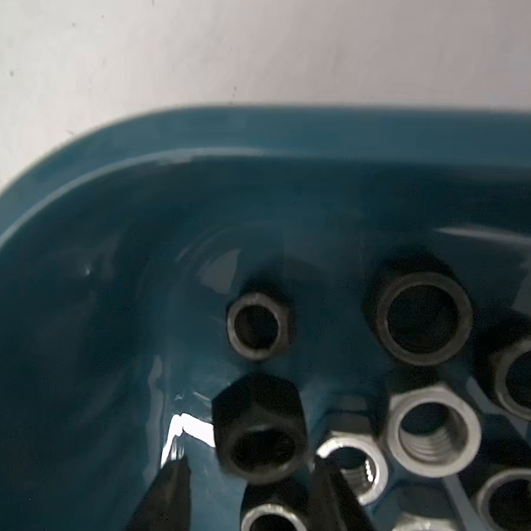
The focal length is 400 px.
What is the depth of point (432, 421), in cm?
10.8
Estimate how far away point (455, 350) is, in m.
0.095
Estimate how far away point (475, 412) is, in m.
0.099
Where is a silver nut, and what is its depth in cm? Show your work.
Position in the image: (435, 450)
Edge pixels: (427, 476), (437, 380)
Size in the image = √((437 - 427)² + (476 - 380)²) = 97 px
True size ≈ 2.4 cm
Depth = focal length × true size / size in the image = 400 × 2.4 / 97 = 9.9 cm
